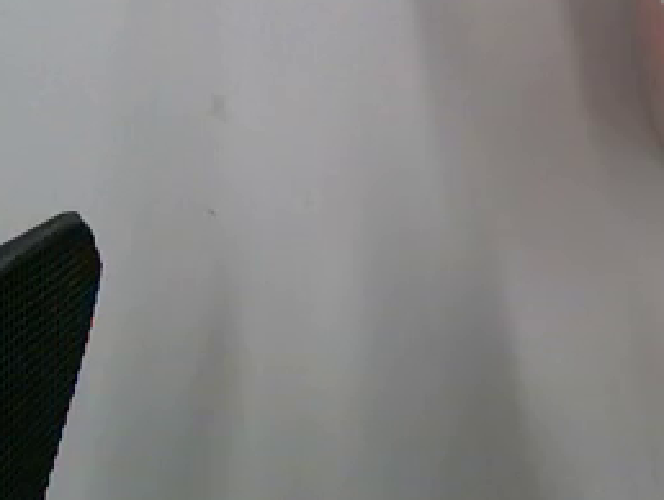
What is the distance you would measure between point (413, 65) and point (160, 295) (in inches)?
3.32

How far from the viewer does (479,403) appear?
223mm

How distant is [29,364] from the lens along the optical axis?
132mm

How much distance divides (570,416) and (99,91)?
0.137 metres

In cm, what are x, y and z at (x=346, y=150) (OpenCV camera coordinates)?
(0.4, -2.4, 24.6)

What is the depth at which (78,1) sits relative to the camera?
0.263 m

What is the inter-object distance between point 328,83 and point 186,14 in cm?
4.3

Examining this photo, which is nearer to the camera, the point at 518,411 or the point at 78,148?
the point at 518,411

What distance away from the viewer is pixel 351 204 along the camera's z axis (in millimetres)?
241

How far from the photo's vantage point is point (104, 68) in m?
0.256

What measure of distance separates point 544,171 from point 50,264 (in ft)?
0.457

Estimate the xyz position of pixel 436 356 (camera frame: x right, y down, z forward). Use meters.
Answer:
(0.023, 0.023, 0.227)

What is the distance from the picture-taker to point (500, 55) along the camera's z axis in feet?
0.836

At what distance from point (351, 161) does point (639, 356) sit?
8.1 cm

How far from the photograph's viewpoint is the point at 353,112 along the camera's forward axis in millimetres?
250

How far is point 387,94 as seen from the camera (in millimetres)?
251

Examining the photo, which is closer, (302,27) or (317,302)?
(317,302)

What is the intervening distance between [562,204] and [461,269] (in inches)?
1.17

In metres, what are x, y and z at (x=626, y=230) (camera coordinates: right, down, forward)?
(0.070, -0.005, 0.237)

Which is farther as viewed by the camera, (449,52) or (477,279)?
(449,52)

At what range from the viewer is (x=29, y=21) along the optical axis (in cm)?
26.1
